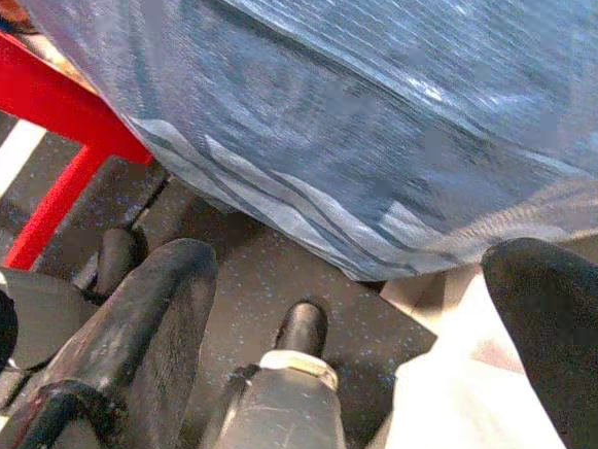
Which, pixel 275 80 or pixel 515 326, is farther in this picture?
pixel 275 80

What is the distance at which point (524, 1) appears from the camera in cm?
11.1

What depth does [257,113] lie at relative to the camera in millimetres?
219

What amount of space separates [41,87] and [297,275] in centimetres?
41.1

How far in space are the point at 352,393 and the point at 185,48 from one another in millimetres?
573

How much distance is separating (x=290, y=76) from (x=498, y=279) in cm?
12.3

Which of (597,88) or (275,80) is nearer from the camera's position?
(597,88)

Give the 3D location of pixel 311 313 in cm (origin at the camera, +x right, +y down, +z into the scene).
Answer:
(1.8, 13.2, 62.0)

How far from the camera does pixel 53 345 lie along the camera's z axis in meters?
0.404

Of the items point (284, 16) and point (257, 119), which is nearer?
point (284, 16)

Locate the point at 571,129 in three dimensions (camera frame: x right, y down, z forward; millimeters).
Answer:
(91, -32, 139)

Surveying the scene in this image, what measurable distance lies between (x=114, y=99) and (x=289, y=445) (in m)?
0.287

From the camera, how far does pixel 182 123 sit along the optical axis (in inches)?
11.26

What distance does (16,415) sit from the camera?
52 millimetres

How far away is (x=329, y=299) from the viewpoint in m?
0.643

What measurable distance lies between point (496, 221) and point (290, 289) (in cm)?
45.2

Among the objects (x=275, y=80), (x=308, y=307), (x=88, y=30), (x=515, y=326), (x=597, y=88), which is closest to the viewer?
(x=515, y=326)

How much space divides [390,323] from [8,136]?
69.9 cm

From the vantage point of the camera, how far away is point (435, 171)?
188 millimetres

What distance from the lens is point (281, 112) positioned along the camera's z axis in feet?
0.682

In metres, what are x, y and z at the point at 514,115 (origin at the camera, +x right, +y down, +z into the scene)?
(0.072, -0.037, 0.141)

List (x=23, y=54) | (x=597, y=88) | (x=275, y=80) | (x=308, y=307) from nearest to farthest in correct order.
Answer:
(x=597, y=88)
(x=275, y=80)
(x=23, y=54)
(x=308, y=307)

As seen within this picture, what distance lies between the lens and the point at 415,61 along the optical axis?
0.455 ft
